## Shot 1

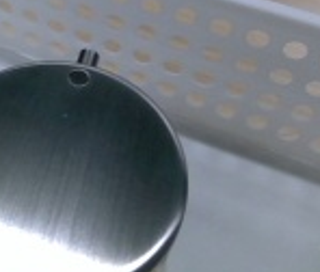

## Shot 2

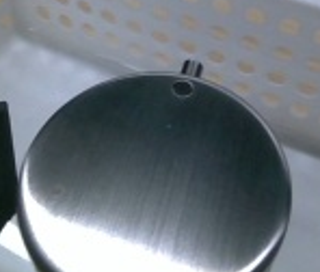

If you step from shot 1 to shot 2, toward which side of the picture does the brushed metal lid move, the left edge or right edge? Right edge
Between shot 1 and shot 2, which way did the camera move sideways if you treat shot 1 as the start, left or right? Left
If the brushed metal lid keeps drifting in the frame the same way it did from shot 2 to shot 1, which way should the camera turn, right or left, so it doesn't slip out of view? Left
